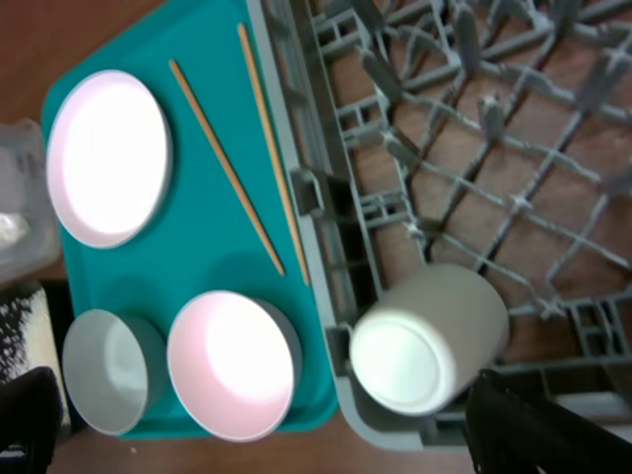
Suppose a grasp at the current spot misses the white cup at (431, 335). Seen from the camera, which side of the white cup did the empty grasp land on, right or left?
Answer:
left
Which border of the image, right or left, is nearer to the white cup?
Answer:
right
